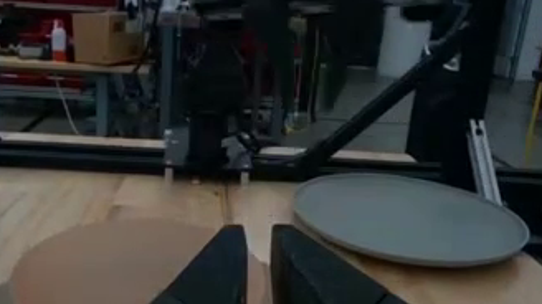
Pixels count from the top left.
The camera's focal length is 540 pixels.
1. Tell me if the point at 149,227 is beyond 0.2m from the camera.
(A) No
(B) Yes
(B)
2. How much more depth does the point at 109,169 have than the point at 349,2?
(A) 0.697m
(B) 0.388m
(B)
3. What depth would a depth sensor at the camera report for the point at 298,4?
(A) 0.107m
(B) 0.205m
(C) 0.391m
(D) 0.056m
(C)
4. Give me the range from the camera to the point at 334,180.
(A) 0.452m
(B) 0.773m
(C) 0.265m
(B)
5. The point at 128,232 and the point at 349,2: distance?
(A) 0.169m
(B) 0.248m
(C) 0.116m
(B)
